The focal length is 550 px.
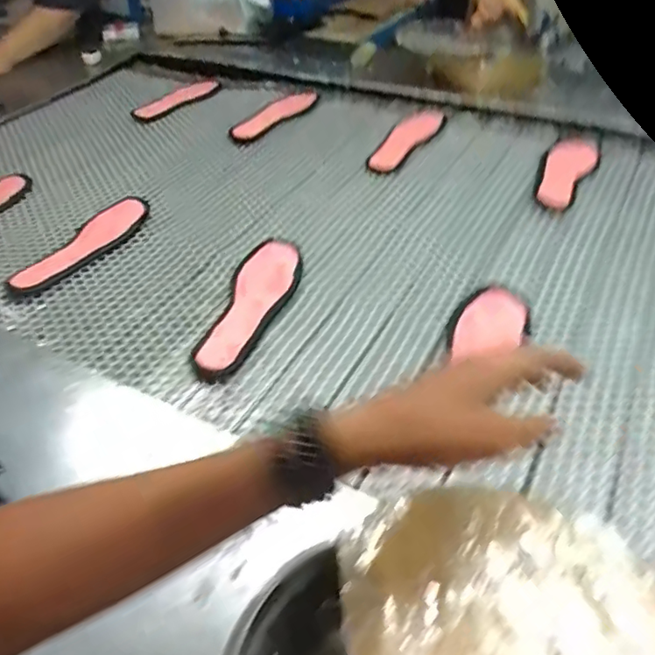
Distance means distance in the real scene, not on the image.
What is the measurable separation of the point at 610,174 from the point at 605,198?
0.250 ft

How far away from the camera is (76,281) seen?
2.373 ft

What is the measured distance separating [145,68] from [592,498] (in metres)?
1.44

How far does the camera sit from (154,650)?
0.37 metres

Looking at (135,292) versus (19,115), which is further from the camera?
(19,115)

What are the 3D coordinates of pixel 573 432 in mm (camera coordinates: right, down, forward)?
(233, 100, 529)

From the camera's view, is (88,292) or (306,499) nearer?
(306,499)

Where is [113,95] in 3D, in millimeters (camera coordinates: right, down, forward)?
(-540, -584, 1388)

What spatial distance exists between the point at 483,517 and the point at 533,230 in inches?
19.93

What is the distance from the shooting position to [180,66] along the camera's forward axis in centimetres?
137.5

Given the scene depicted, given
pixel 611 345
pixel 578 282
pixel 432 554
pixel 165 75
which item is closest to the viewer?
pixel 432 554

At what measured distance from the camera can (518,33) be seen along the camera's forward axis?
3.770 feet

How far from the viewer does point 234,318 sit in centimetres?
63.6

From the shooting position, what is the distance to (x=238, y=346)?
0.60 meters

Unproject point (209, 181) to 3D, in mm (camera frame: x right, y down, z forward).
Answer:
(-184, -227, 860)

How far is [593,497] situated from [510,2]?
1.03m

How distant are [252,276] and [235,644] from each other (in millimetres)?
454

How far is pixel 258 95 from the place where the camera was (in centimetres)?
122.2

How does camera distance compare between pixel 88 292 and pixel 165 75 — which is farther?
pixel 165 75

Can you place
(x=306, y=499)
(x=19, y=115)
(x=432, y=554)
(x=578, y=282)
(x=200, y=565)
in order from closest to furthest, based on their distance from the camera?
(x=306, y=499) < (x=432, y=554) < (x=200, y=565) < (x=578, y=282) < (x=19, y=115)

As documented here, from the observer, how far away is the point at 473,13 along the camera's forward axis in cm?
118.5

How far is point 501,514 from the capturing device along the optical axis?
1.221 ft

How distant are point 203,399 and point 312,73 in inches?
36.75
